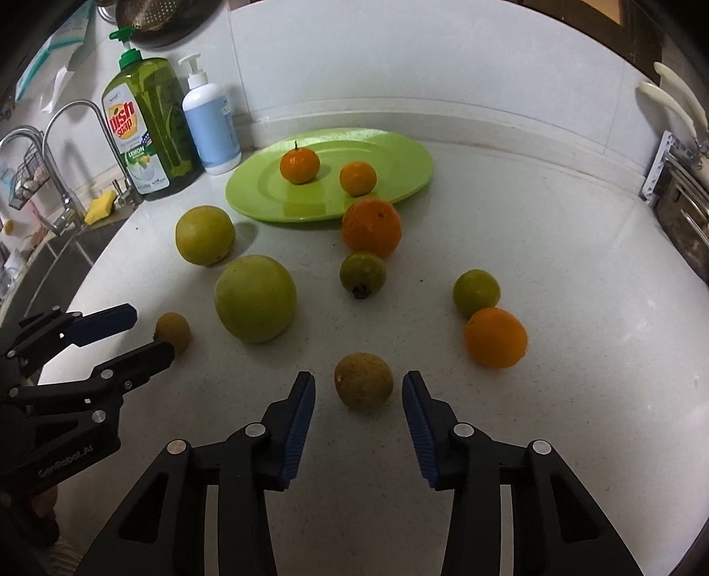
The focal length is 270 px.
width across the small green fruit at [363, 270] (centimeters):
2.7
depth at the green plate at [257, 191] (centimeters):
24.8
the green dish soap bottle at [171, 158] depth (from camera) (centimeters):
26.6
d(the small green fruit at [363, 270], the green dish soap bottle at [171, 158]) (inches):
12.9
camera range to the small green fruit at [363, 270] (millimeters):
158
